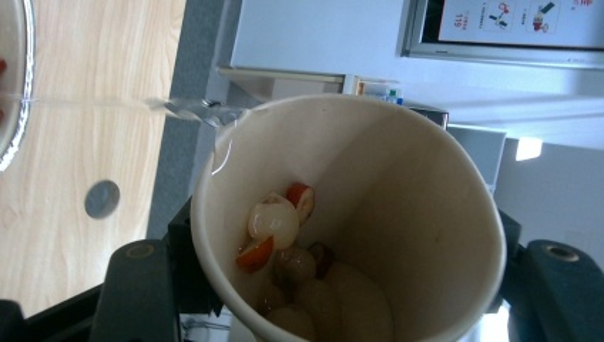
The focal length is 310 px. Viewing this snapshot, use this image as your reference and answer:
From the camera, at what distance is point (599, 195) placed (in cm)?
182.3

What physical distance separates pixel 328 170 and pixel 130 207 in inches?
15.48

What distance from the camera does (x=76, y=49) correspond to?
0.322m

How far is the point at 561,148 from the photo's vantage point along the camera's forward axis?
1.861m

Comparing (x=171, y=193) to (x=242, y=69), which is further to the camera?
(x=242, y=69)

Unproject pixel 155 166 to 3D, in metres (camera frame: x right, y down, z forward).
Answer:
(-0.217, -0.007, 0.462)

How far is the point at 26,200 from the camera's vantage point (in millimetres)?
301

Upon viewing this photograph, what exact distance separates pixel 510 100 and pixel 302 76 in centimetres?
94.1

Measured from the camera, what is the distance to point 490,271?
68mm

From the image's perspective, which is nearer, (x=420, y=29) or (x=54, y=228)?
(x=54, y=228)

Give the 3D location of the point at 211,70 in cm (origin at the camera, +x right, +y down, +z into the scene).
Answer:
(-45.2, -50.6, 155.7)

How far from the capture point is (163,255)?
6.5 cm

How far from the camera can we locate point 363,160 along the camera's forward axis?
0.120m

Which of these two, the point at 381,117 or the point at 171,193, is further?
the point at 171,193

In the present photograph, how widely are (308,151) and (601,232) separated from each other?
250.5cm

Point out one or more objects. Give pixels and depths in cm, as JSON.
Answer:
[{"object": "paper cup", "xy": [349, 214], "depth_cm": 14.0}]

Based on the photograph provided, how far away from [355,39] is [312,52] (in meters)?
0.204

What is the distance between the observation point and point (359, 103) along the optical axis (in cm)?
10.3
